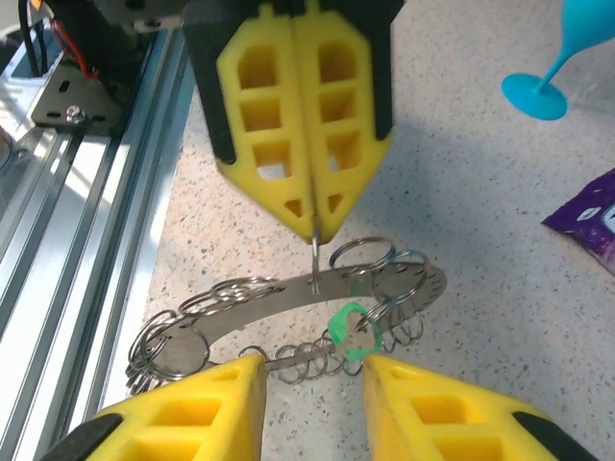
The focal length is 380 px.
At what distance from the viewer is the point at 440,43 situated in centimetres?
44.6

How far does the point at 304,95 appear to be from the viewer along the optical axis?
0.099 metres

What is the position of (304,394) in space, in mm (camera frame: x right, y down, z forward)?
(-3, 97, 226)

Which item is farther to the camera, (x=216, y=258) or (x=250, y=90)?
(x=216, y=258)

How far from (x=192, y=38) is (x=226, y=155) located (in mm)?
29

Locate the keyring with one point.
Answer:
(289,293)

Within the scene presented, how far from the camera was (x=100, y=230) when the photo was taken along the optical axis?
0.268m

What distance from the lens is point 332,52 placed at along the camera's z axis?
0.100 metres

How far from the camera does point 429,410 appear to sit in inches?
2.82

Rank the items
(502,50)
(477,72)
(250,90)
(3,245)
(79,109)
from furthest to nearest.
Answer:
(502,50)
(477,72)
(79,109)
(3,245)
(250,90)

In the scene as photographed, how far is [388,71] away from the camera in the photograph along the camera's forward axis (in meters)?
0.102

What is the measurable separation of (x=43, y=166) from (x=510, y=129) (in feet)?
1.389

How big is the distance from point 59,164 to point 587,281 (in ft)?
1.394

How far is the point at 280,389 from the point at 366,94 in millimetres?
184

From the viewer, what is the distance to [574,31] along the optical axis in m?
0.340

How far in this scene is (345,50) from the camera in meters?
0.099

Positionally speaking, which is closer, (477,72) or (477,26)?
(477,72)

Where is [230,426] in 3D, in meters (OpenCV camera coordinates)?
(-0.013, 0.031, 0.060)
